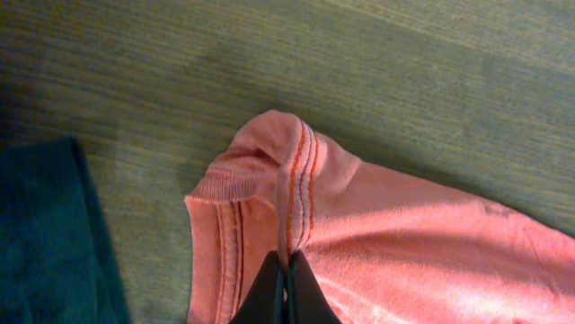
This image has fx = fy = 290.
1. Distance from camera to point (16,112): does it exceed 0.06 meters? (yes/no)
yes
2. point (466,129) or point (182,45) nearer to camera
point (182,45)
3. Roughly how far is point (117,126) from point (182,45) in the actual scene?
0.051 meters
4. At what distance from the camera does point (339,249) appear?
0.147 meters
